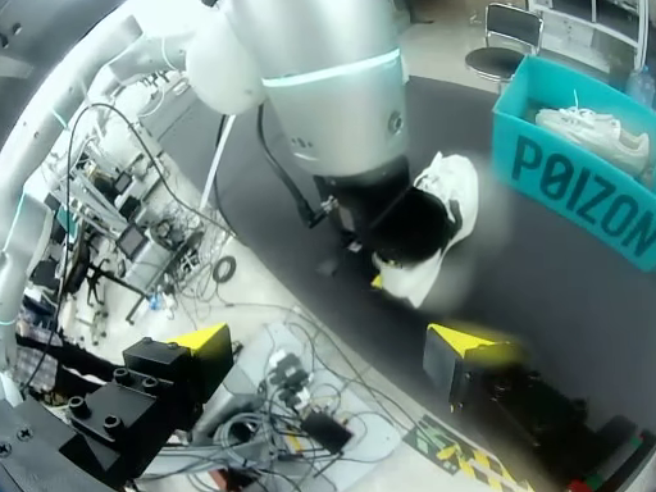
Q: Range to the point at (470, 50)?
[A] 318 cm
[B] 112 cm
[C] 536 cm
[D] 189 cm
A: D
Q: So how far away from us is the point at (155, 323) in this picture?
[A] 175 cm
[B] 107 cm
A: A
Q: In the actual world, the point at (155, 323) is how far from the point at (411, 306)?
[A] 466 cm
[B] 207 cm
[C] 311 cm
[D] 699 cm
A: B
Q: How far back is the point at (411, 59) relative to the point at (356, 226), as seen by the camera?
[A] 96 cm
[B] 189 cm
A: B
